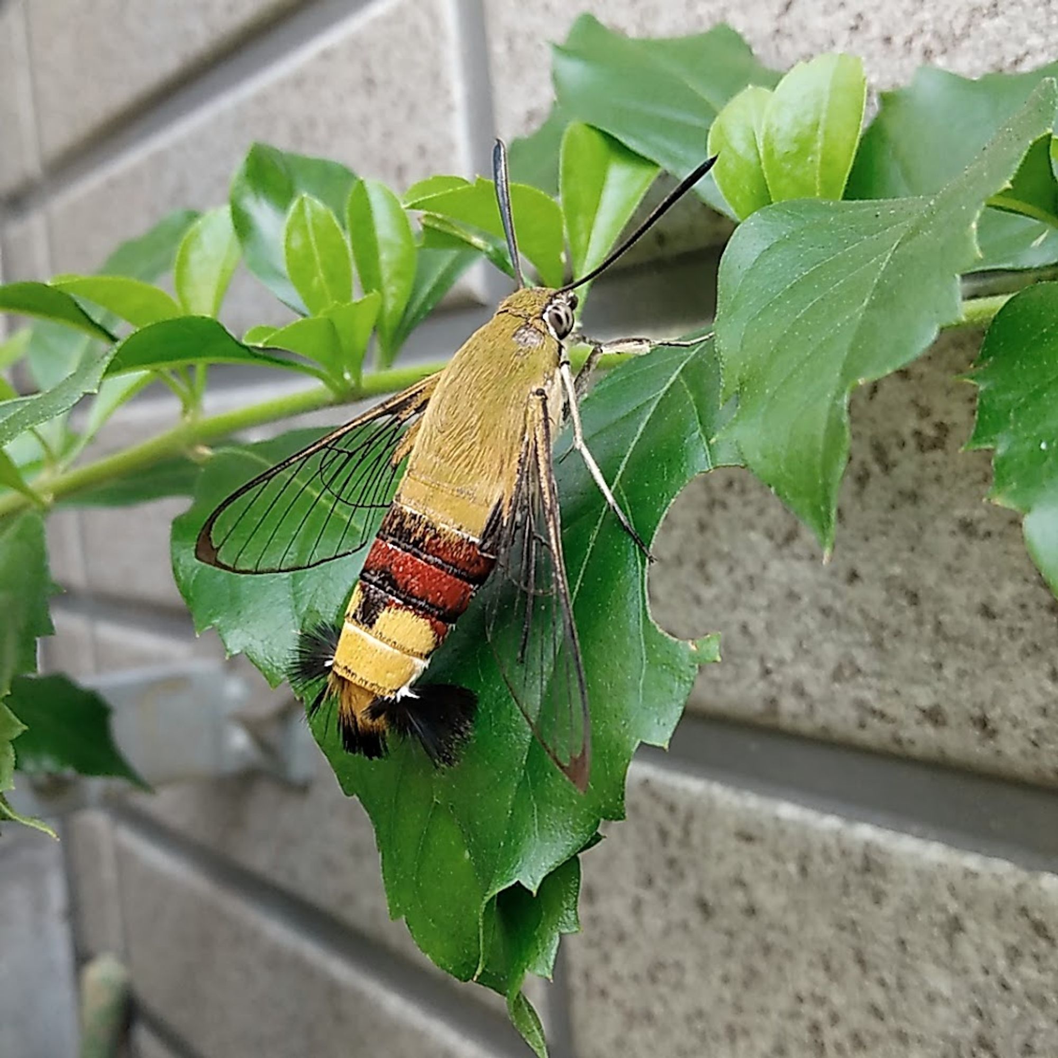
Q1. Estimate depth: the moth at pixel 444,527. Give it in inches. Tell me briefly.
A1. Along the camera's viewing axis, the moth at pixel 444,527 is 4.4 inches out.

